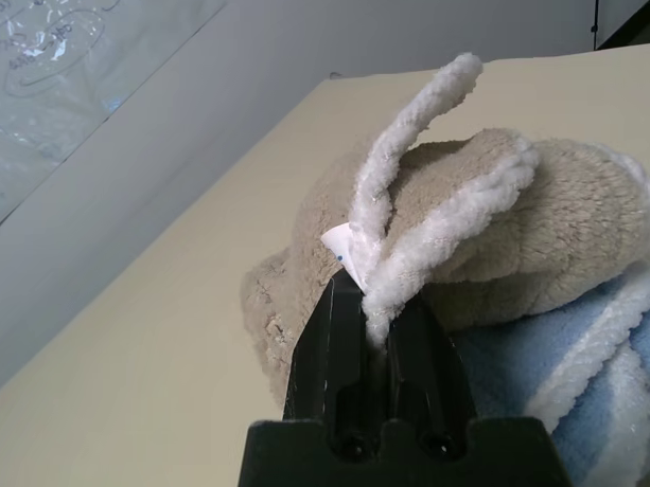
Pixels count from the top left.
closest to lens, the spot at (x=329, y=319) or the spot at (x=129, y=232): The spot at (x=329, y=319)
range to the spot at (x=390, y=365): 8.5 centimeters
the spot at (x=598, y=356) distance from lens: 11.8 centimeters
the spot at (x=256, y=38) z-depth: 112.0 centimeters
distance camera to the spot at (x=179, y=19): 104.0 centimeters
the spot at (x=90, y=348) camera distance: 70.7 centimeters
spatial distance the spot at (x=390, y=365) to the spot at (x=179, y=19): 118.5 centimeters
